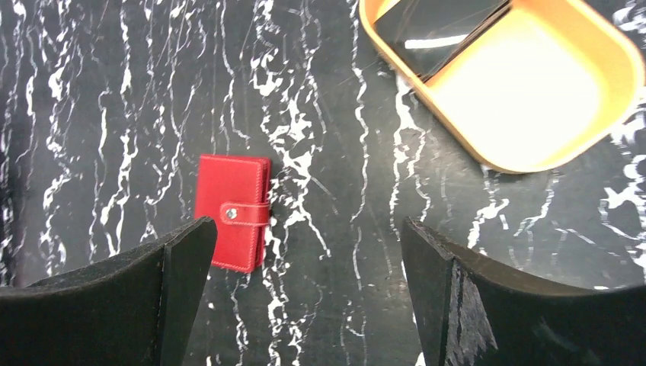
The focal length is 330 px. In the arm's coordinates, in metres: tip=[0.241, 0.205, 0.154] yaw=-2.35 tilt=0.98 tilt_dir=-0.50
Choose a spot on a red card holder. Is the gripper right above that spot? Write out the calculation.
Red card holder: at (231, 175)
Going straight down, the gripper lands at: (376, 215)
Gap right in the image ~ -0.128 m
Gap up in the image ~ 0.036 m
Image right, in the arm's axes = (cos(yaw), sin(yaw)) = (cos(-2.35), sin(-2.35)) = (-0.703, -0.711)
Image up, in the arm's axes = (-sin(yaw), cos(yaw)) = (0.711, -0.703)
Move = gap right * image right + gap up * image up = -0.128 * (-0.703, -0.711) + 0.036 * (0.711, -0.703) = (0.116, 0.066) m
New position = tip + move = (0.241, 0.205) + (0.116, 0.066) = (0.357, 0.271) m
Distance to move = sqrt(0.116**2 + 0.066**2) = 0.133 m
Lined up (within 0.02 m)? 0.133 >= 0.02, so no
